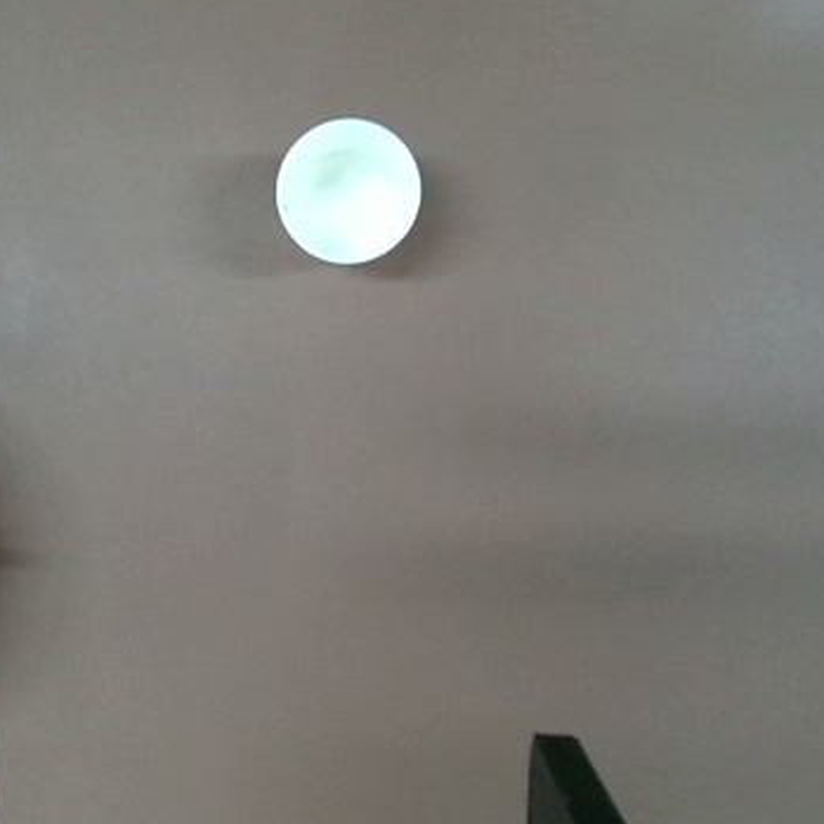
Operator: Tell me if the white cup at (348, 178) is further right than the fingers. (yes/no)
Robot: yes
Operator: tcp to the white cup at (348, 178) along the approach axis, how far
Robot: Roughly 375mm ahead of the tips.
